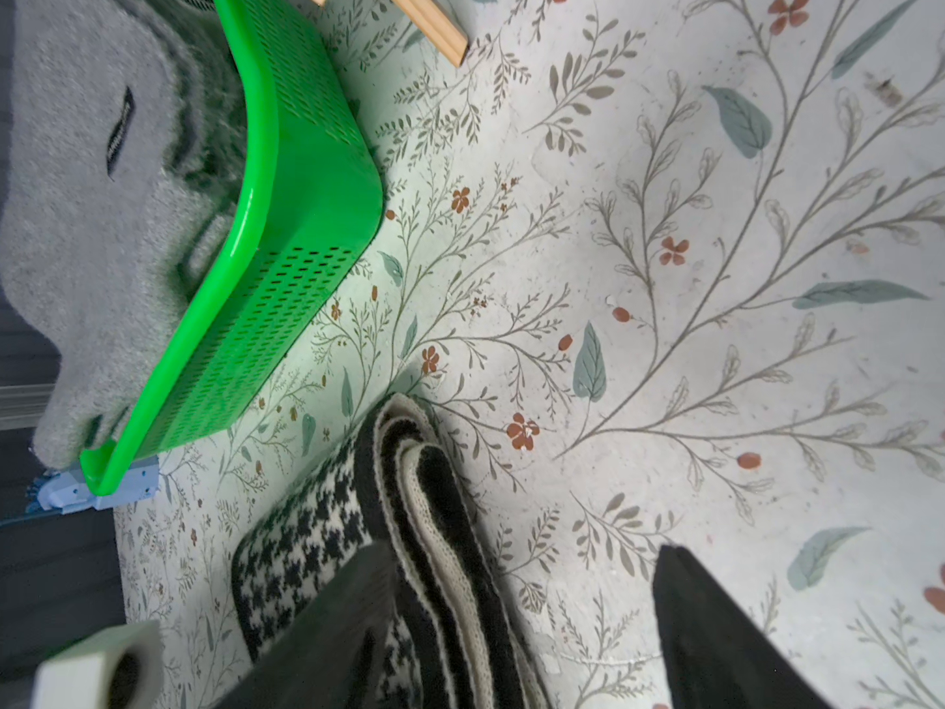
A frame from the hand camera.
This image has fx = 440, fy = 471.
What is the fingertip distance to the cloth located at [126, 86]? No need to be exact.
33 centimeters.

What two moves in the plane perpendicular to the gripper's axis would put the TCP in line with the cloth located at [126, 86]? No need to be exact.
Left by 24 centimeters and up by 9 centimeters.

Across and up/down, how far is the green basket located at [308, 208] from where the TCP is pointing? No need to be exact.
Left by 12 centimeters and up by 3 centimeters.

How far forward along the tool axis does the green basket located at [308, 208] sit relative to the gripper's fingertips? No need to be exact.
18 centimeters.

